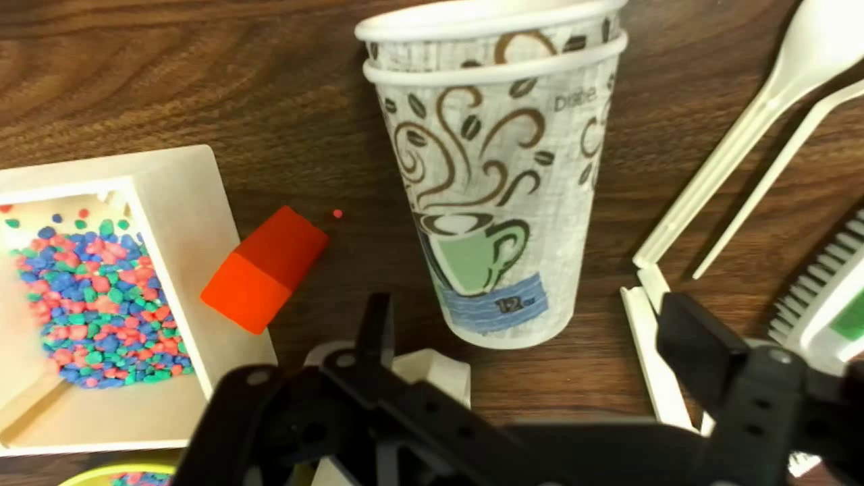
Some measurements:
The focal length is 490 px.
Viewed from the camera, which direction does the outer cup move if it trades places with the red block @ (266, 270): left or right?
Left.
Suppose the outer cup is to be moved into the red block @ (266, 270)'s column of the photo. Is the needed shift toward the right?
No.
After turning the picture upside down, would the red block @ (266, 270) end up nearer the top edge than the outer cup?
Yes.
